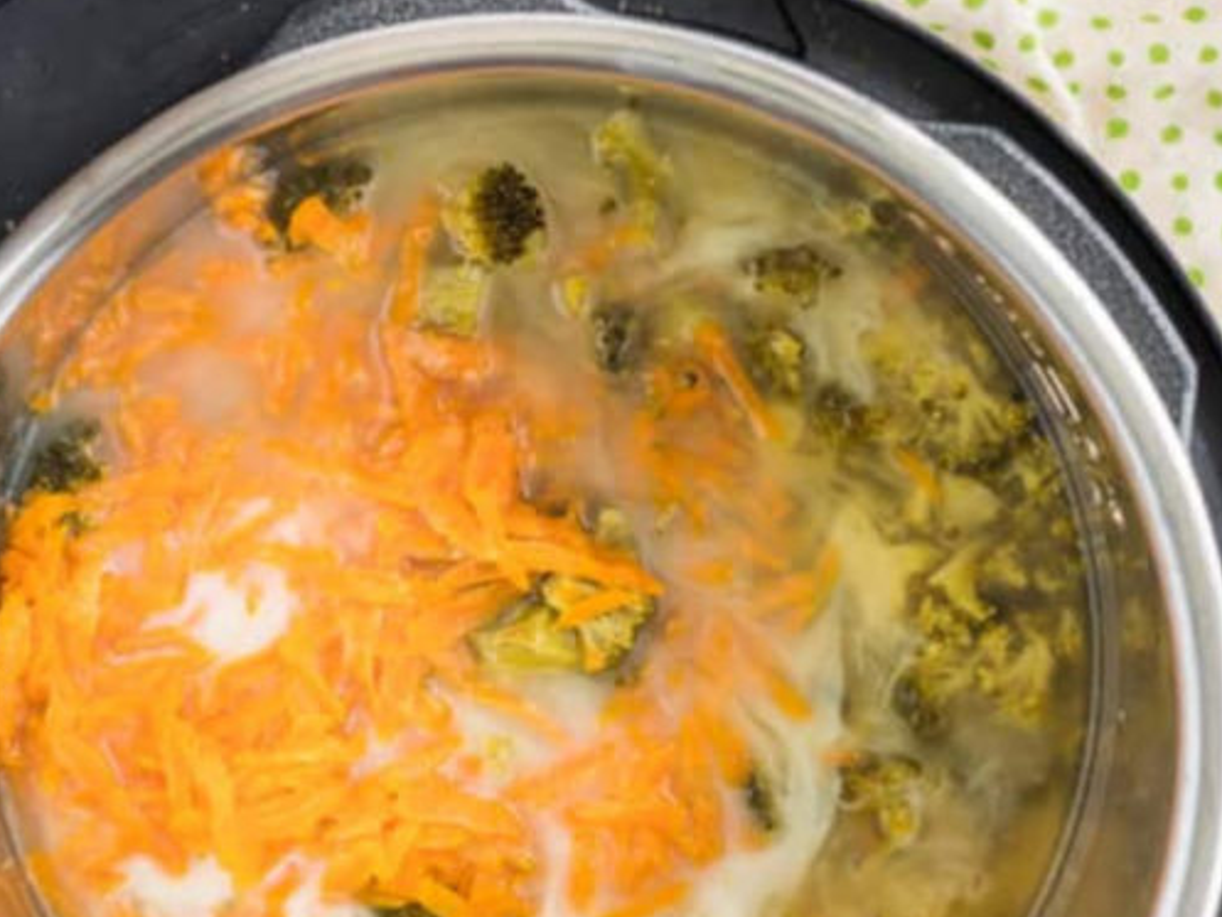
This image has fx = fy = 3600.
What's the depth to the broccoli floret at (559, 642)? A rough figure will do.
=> 66 cm.
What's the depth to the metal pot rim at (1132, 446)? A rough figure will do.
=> 59 cm.
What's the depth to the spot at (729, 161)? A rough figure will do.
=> 63 cm.
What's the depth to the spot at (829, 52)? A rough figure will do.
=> 60 cm.
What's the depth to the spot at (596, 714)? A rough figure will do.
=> 67 cm.
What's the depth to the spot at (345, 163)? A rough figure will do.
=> 63 cm.
